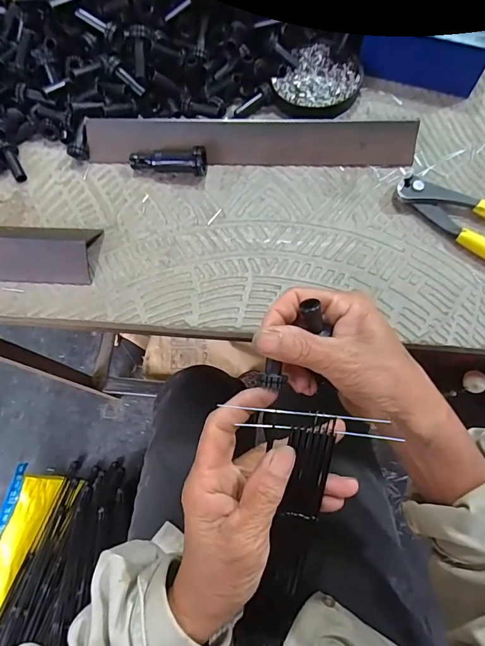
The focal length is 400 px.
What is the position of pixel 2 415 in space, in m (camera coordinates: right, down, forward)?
(-0.673, 0.260, 1.123)

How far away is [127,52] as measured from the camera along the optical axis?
0.36 metres

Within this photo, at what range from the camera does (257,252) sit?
1.073ft

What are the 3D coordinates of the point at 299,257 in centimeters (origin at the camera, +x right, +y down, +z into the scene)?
(4.6, -5.3, 32.5)

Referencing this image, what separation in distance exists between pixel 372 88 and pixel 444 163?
0.10 metres

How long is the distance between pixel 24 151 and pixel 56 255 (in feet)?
0.44

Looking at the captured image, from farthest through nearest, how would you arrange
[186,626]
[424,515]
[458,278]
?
[458,278], [424,515], [186,626]

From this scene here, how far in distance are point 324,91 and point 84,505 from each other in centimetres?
93.2

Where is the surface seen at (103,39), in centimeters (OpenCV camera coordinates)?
(-12.6, -25.6, 36.1)

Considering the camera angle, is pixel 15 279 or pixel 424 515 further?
pixel 15 279

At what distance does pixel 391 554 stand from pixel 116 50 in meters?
0.55

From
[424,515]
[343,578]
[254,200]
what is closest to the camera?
[424,515]

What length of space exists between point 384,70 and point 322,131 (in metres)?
0.11

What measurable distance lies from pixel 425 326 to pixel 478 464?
101 millimetres

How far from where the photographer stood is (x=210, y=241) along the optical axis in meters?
0.33

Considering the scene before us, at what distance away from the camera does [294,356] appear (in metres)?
0.23

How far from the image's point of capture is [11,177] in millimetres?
365

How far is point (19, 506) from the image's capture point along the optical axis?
982 millimetres

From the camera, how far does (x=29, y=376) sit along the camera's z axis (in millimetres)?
1150

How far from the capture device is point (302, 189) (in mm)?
346

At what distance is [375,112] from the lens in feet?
1.21

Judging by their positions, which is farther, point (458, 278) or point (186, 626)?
point (458, 278)

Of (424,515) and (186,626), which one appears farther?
(424,515)
